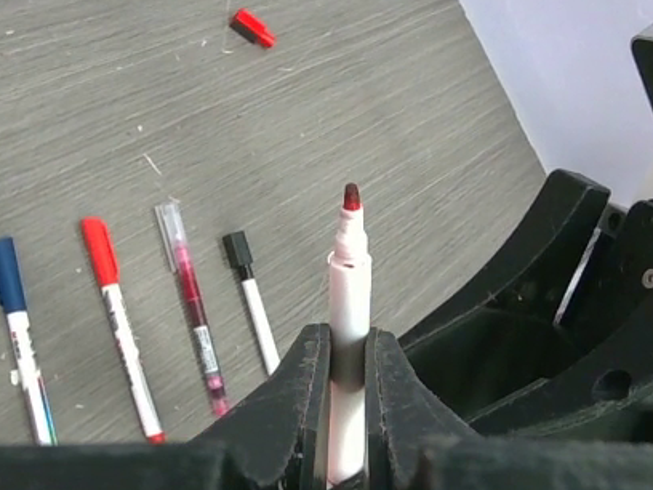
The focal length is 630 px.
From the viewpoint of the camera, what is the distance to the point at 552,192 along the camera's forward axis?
7.93 inches

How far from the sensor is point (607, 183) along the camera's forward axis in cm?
66.8

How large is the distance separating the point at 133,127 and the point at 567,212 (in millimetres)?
308

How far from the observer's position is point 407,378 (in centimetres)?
10.8

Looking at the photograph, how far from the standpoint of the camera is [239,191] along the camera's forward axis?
17.61 inches

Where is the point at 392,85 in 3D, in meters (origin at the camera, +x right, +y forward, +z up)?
(0.059, 0.555, 0.139)

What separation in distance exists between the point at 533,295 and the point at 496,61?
0.521 meters

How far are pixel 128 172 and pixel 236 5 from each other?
16.4 centimetres

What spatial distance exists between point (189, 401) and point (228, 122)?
0.196m

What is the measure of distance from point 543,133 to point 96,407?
0.537 meters

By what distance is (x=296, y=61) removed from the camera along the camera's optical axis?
502 mm

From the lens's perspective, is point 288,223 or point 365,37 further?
point 365,37

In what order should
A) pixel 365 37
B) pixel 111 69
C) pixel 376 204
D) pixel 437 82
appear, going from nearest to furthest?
1. pixel 111 69
2. pixel 376 204
3. pixel 365 37
4. pixel 437 82

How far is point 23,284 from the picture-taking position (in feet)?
1.175

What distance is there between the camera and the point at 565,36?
2.052 feet

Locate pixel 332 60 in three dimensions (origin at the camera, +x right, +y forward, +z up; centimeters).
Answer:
(0.5, 52.2, 15.2)

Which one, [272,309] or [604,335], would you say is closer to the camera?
[604,335]

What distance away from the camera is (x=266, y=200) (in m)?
0.458

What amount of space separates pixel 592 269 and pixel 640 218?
22 mm

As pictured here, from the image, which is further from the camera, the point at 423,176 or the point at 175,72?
the point at 423,176

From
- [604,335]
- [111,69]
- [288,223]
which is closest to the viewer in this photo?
[604,335]

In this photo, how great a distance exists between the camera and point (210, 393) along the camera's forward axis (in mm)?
398

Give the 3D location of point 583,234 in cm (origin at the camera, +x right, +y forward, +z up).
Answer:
(7.9, 19.1, 0.3)
